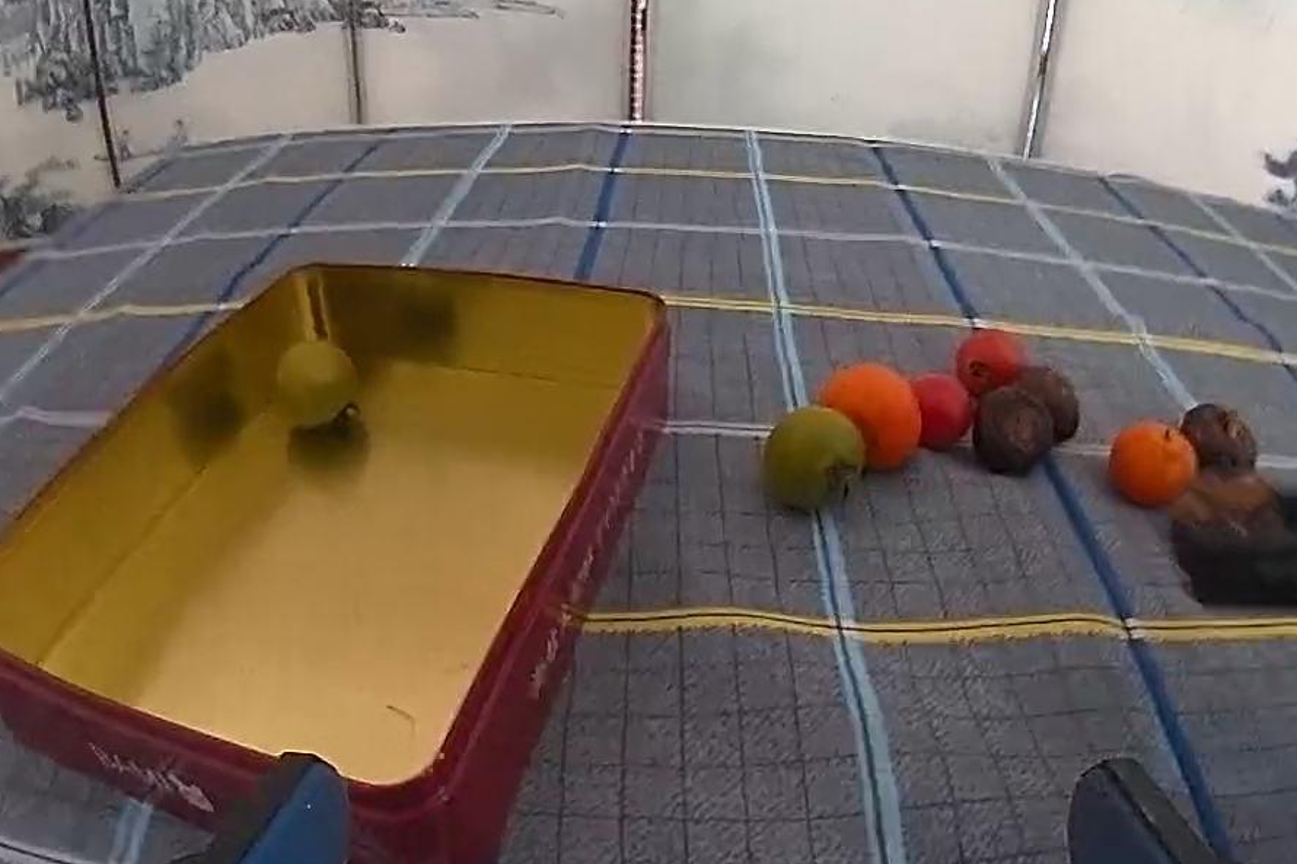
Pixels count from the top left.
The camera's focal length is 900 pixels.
Is the green fruit located at (815,459) less wide than 3 inches? Answer yes or no.
=> Yes.
Which way across the photo must the green fruit located at (815,459) be dragged so that it reaches the red tin located at (542,598)? Answer right or left.
=> Left.
in the photo, does the red tin located at (542,598) have to go down or up to get to the green fruit located at (815,459)?
=> Up.
